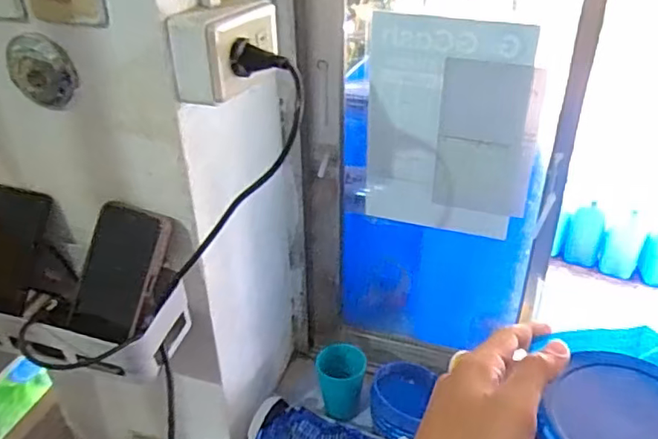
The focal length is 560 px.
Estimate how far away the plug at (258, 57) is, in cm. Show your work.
Edges: (232, 44), (288, 70)
Real size: about 5.7 cm
Apparent size = sqrt((288 - 232)^2 + (70 - 44)^2) = 62 px
Distance from the camera = focal length * real size / apparent size = 560 * 5.7 / 62 = 51.5 cm
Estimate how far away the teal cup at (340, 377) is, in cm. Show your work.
Edges: (340, 343), (340, 421)
Real size: about 11.6 cm
Apparent size = 421 - 343 = 78 px
Distance from the camera = focal length * real size / apparent size = 560 * 11.6 / 78 = 83.3 cm
